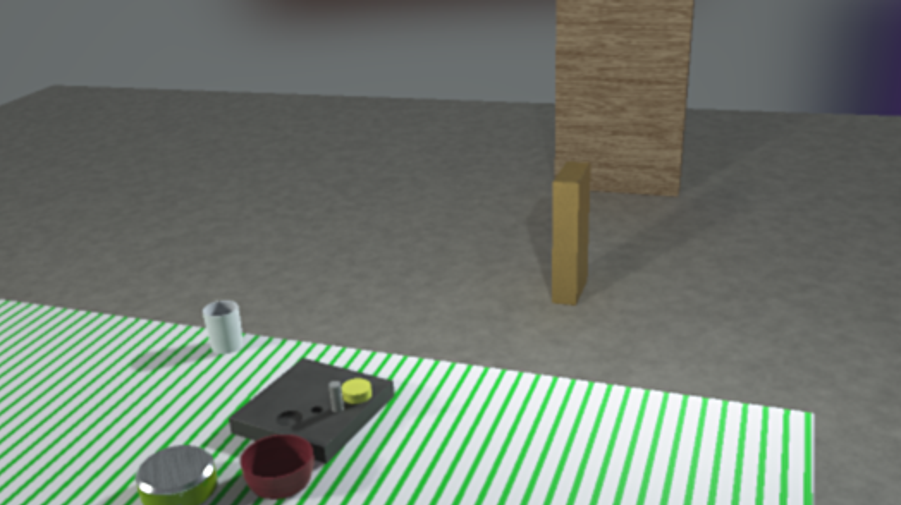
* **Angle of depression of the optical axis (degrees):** 25
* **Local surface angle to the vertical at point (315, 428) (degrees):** 90
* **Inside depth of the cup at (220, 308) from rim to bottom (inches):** 2.1
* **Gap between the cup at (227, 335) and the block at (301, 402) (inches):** 4.8
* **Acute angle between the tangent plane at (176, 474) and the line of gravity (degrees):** 90
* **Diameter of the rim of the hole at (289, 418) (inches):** 1.3
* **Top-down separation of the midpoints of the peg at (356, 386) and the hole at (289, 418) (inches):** 3.5
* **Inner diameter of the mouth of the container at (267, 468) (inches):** 3.0
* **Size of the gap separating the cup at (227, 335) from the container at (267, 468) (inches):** 10.4
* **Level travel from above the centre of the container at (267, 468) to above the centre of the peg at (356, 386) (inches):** 5.9
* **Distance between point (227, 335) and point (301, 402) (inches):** 8.2
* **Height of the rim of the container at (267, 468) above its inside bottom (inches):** 1.2
